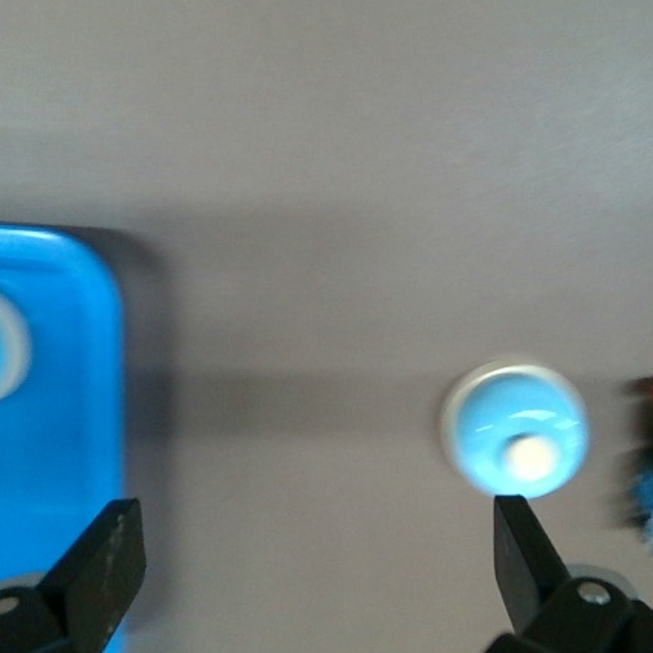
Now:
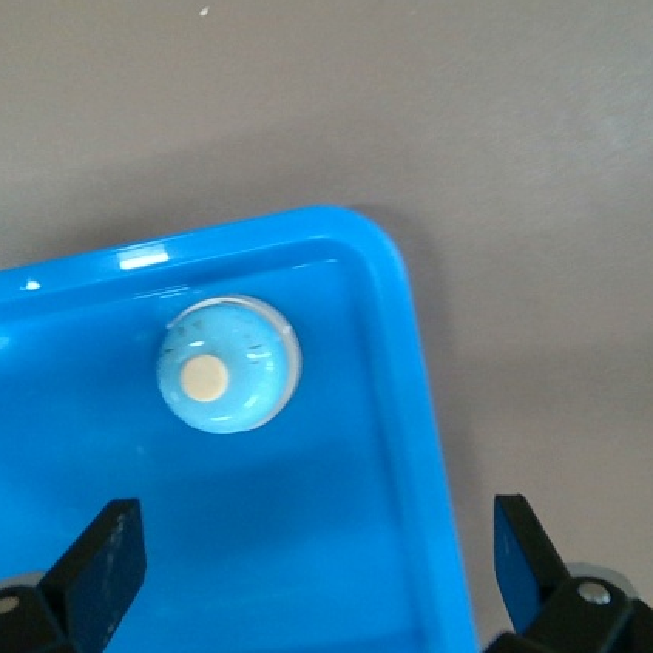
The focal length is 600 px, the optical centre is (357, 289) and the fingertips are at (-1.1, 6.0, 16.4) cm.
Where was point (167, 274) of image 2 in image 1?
out of view
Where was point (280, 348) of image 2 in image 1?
out of view
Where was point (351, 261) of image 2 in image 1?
[82, 282]
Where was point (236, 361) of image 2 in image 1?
out of view
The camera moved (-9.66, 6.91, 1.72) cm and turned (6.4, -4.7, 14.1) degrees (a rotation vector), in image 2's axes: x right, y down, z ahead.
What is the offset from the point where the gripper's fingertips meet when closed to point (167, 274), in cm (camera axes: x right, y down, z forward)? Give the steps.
Same point in image 1: out of view, so can't triangulate
Depth by eye ≈ 26.6 cm
Right of the camera = (x - centre x) · depth / focal length = (167 - 357) · 26.6 / 600 = -8.4 cm
Down from the camera = (y - centre y) · depth / focal length = (274 - 289) · 26.6 / 600 = -0.7 cm
From the fingertips = (right, down, depth) - fingertips = (-8.4, -0.7, 26.6) - (-1.1, 6.0, 16.4) = (-7.3, -6.7, 10.2) cm
Would closing now pinch that exact spot? no
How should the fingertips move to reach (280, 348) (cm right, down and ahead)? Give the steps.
Same point in image 1: out of view, so can't triangulate
Depth by eye ≈ 26.2 cm
Right of the camera = (x - centre x) · depth / focal length = (280 - 357) · 26.2 / 600 = -3.4 cm
Down from the camera = (y - centre y) · depth / focal length = (348 - 289) · 26.2 / 600 = 2.6 cm
From the fingertips = (right, down, depth) - fingertips = (-3.4, 2.6, 26.2) - (-1.1, 6.0, 16.4) = (-2.3, -3.4, 9.8) cm
Would closing now pinch that exact spot? no
